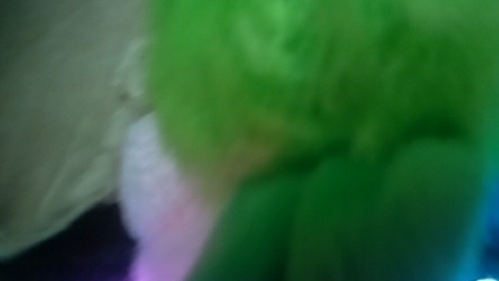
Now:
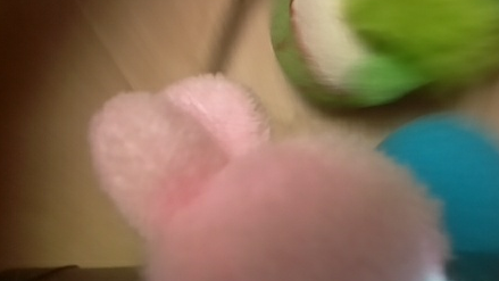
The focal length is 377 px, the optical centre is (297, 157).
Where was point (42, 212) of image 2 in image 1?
out of view
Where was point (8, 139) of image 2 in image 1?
out of view
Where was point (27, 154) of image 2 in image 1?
out of view
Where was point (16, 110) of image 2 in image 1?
out of view
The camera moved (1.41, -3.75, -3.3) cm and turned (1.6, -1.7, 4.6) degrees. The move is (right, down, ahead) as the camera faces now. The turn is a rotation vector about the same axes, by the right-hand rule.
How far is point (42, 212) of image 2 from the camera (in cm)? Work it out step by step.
Same point in image 1: out of view, so can't triangulate
Depth ≈ 11.6 cm
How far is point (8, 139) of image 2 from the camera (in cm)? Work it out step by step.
Same point in image 1: out of view, so can't triangulate
Depth ≈ 11.8 cm
